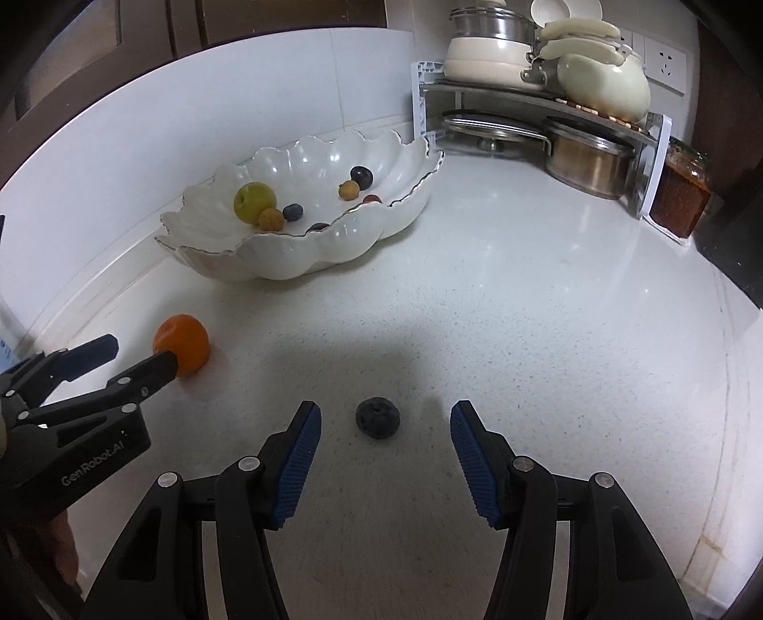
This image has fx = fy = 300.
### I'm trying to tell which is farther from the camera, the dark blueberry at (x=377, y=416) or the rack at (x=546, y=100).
As for the dark blueberry at (x=377, y=416) and the rack at (x=546, y=100), the farther away is the rack.

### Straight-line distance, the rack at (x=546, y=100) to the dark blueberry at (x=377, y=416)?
The rack at (x=546, y=100) and the dark blueberry at (x=377, y=416) are 0.434 metres apart.

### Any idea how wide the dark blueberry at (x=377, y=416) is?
The width of the dark blueberry at (x=377, y=416) is 0.022 metres.

